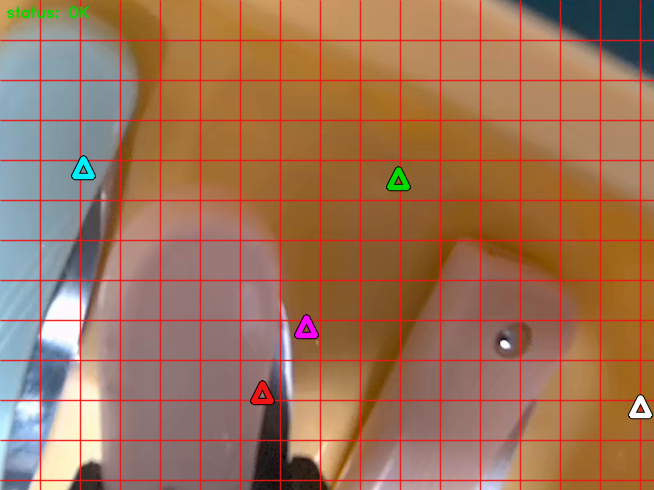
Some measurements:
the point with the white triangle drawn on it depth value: 13 cm.
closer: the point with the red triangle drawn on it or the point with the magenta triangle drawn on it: The point with the red triangle drawn on it.
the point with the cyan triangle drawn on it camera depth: 8 cm.
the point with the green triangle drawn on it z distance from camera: 11 cm.
